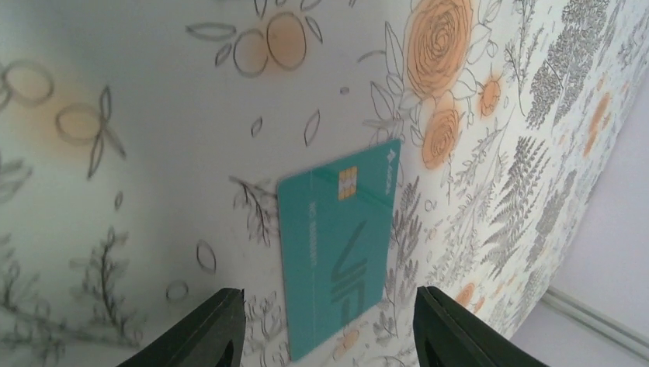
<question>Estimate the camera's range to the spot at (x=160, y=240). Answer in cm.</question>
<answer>about 7.8 cm</answer>
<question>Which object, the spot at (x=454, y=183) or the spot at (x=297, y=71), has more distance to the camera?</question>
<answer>the spot at (x=454, y=183)</answer>
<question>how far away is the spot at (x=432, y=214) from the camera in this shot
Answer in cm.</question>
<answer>about 16.6 cm</answer>
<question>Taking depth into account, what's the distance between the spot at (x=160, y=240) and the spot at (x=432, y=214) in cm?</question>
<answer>about 12.8 cm</answer>
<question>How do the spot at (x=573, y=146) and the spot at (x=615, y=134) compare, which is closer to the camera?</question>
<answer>the spot at (x=573, y=146)</answer>
